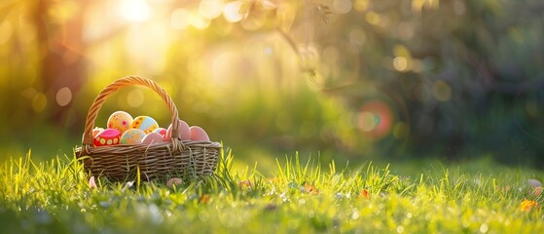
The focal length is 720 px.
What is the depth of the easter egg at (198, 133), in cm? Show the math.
Opposite edges: (190, 138), (209, 138)
Physical size: about 11.0 cm
Size in pixels = 209 - 190 = 19 px
Depth = focal length * physical size / size in pixels = 720 * 11.0 / 19 = 416.8 cm
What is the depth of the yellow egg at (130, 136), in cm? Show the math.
Opposite edges: (120, 136), (144, 136)
Physical size: about 13.0 cm
Size in pixels = 144 - 120 = 24 px
Depth = focal length * physical size / size in pixels = 720 * 13.0 / 24 = 390.0 cm
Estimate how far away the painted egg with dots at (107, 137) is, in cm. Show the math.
Opposite edges: (94, 138), (120, 136)
Physical size: about 14.4 cm
Size in pixels = sqrt((120 - 94)^2 + (138 - 136)^2) = 26 px
Depth = focal length * physical size / size in pixels = 720 * 14.4 / 26 = 398.8 cm
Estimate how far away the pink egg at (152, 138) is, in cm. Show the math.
Opposite edges: (141, 141), (164, 138)
Physical size: about 12.2 cm
Size in pixels = sqrt((164 - 141)^2 + (141 - 138)^2) = 23 px
Depth = focal length * physical size / size in pixels = 720 * 12.2 / 23 = 381.9 cm
